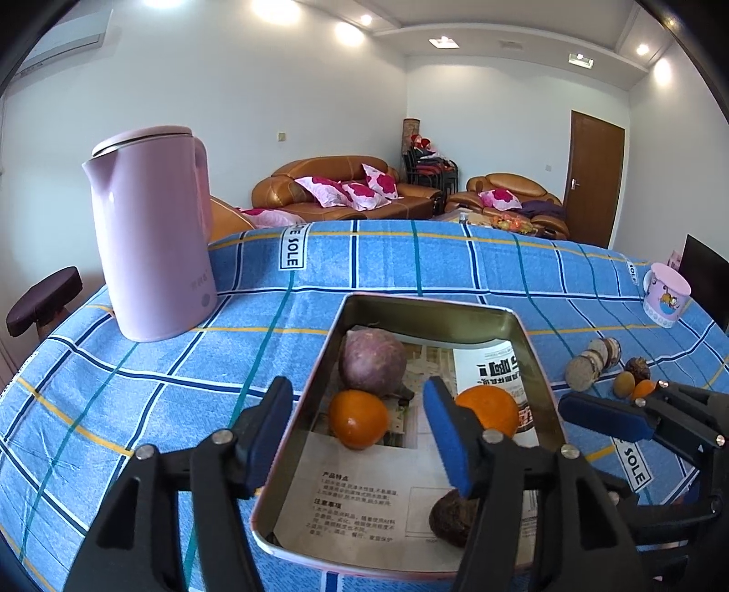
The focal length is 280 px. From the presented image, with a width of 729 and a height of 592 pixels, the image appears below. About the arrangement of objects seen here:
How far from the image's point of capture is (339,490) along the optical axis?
135 millimetres

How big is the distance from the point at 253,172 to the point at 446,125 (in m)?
3.07

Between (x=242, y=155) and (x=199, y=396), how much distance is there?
243.6 cm

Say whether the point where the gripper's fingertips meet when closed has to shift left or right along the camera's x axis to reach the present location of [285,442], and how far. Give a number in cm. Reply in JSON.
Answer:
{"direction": "left", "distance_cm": 3.3}

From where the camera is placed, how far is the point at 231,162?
192.8 centimetres

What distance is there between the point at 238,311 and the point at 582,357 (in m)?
0.35

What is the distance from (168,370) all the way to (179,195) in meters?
0.17

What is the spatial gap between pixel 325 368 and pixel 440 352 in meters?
0.11

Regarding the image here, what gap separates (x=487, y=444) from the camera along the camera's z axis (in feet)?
0.23

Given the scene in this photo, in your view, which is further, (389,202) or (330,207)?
(389,202)

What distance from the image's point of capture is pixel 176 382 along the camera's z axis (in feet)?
0.64

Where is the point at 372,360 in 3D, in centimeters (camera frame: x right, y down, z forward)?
(1.0, 3.0, 16.9)

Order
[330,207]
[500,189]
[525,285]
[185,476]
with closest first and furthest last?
[185,476]
[525,285]
[330,207]
[500,189]

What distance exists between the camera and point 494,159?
10.675 ft

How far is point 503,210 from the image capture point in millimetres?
2753

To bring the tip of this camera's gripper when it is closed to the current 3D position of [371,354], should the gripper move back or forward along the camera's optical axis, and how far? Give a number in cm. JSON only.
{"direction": "forward", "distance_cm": 4.0}

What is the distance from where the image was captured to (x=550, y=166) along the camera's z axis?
2827 mm

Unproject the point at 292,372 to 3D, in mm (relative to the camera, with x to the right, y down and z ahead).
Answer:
(-51, 49, 215)

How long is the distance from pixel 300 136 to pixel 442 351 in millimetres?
2860

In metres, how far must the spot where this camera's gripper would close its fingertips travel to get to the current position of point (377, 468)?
0.06

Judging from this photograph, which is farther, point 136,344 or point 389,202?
point 389,202

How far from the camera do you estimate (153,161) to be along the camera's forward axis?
174 millimetres

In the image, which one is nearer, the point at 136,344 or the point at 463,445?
the point at 463,445

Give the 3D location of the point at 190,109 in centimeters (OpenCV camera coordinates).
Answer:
(-125.7, -153.4, 141.4)

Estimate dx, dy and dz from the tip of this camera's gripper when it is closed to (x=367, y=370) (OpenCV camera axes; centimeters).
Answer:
(0.7, 0.1, 3.8)

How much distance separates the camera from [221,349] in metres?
0.23

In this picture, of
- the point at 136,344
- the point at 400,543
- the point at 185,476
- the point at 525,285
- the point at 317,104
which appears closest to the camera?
the point at 185,476
